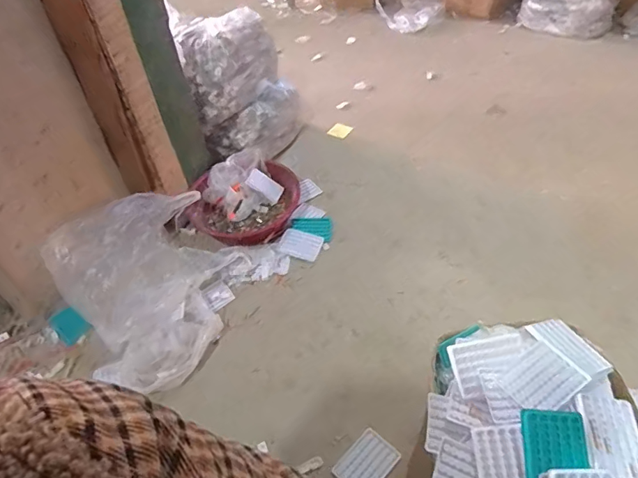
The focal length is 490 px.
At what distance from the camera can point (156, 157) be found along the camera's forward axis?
143.8 centimetres

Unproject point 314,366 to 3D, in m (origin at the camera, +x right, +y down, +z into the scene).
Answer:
(-0.011, 0.329, 1.248)

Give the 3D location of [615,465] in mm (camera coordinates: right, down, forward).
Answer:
(430, 328, 710)

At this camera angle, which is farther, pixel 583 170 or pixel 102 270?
pixel 583 170

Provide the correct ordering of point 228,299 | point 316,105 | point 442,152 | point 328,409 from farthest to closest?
point 316,105, point 442,152, point 228,299, point 328,409

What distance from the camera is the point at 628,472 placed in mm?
705

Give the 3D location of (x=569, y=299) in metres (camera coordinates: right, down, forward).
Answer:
(0.659, 0.159, 1.286)

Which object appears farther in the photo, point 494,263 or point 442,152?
point 442,152

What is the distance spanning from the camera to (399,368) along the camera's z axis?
47.60 inches

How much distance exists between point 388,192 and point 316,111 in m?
0.616

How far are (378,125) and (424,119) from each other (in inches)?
7.08

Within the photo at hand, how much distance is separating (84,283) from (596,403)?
3.821 ft

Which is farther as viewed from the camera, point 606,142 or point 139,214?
point 606,142

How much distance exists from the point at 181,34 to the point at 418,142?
2.980 feet

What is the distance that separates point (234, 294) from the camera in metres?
1.398

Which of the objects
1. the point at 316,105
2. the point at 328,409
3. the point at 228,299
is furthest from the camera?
the point at 316,105

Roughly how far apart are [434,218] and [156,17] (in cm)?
100.3

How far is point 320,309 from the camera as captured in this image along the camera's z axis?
1336 mm

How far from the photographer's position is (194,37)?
1538mm

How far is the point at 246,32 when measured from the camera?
1.594 metres

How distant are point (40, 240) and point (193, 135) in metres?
0.572

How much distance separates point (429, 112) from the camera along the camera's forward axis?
197.4cm

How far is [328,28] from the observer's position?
2660 mm
